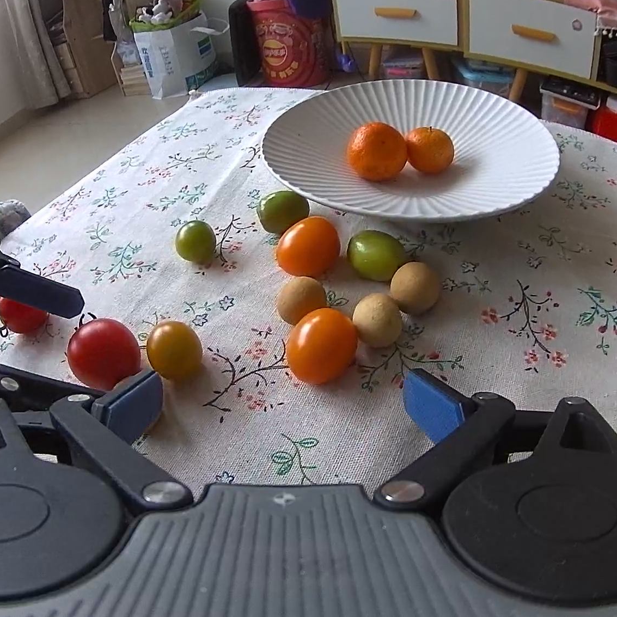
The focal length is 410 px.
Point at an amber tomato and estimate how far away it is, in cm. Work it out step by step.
Position in the image: (323, 341)
Endpoints: (293, 374), (349, 318)
Span in the image = √((349 - 293)² + (374 - 318)²) = 79 px
Actual span ≈ 3.5 cm
Depth = focal length × actual span / span in the image = 410 × 3.5 / 79 = 18.2 cm
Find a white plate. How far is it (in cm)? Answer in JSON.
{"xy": [505, 161], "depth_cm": 24.1}
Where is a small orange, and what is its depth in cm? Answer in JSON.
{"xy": [378, 146], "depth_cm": 25.2}
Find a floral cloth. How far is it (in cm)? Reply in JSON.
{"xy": [590, 291], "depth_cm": 18.6}
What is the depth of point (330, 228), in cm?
22.2
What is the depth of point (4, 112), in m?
1.734
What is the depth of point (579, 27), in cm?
66.1
